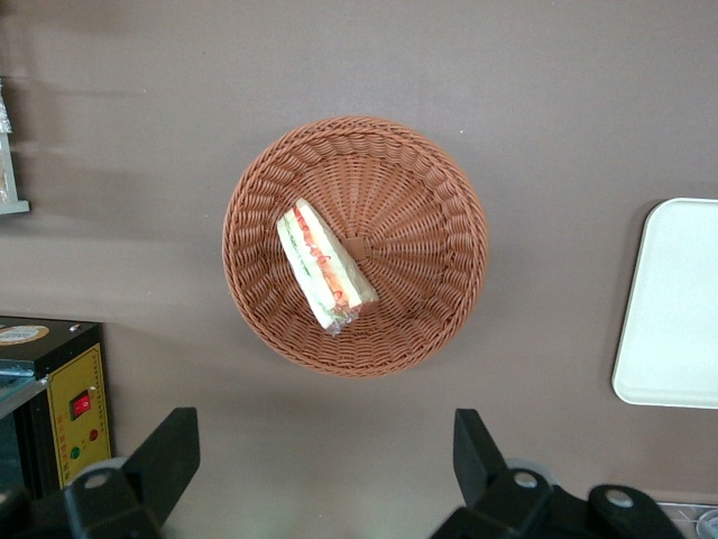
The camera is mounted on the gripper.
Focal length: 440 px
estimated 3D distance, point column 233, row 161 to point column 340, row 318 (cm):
24.0
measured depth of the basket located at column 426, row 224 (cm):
51.0
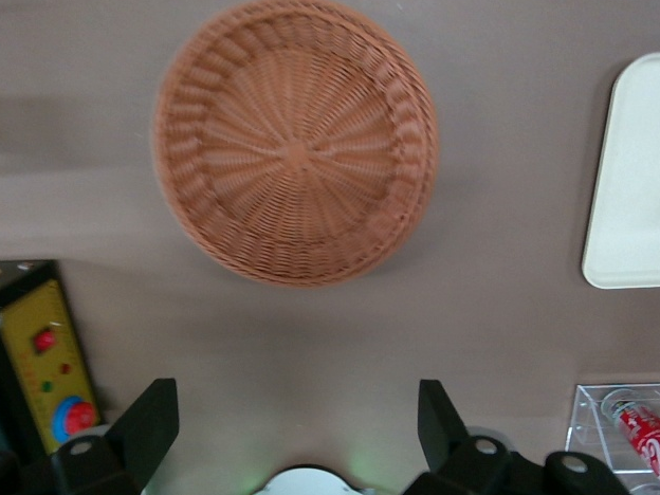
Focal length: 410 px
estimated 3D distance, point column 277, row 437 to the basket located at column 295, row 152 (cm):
42.8
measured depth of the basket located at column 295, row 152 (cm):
46.4
